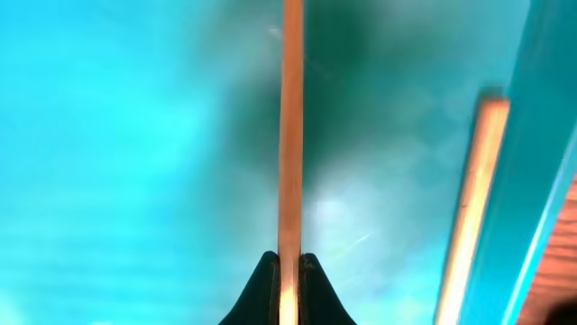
Say the depth of the point at x=108, y=208. Report lengths in m.
0.135 metres
The point at x=84, y=32 and the point at x=128, y=278: distance (m)?
0.119 metres
Is the point at x=194, y=19 more than 0.053 metres from where the picture was taken? True or false?
true
